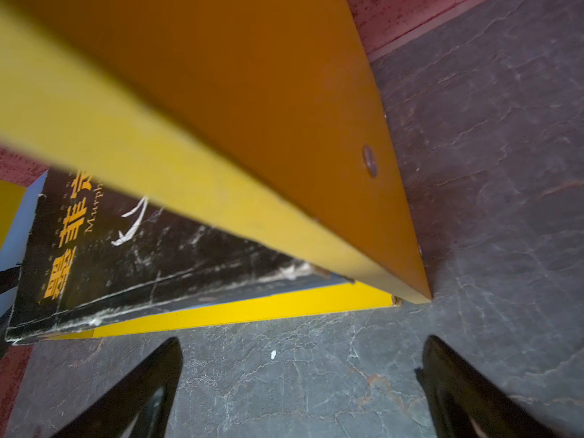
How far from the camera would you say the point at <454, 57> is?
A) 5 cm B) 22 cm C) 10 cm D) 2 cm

B)

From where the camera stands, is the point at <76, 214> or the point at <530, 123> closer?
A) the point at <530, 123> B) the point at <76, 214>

B)

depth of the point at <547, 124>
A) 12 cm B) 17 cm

B)

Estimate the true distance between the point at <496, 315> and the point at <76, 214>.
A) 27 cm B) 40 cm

A)

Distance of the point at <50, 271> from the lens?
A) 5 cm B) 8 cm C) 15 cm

C)

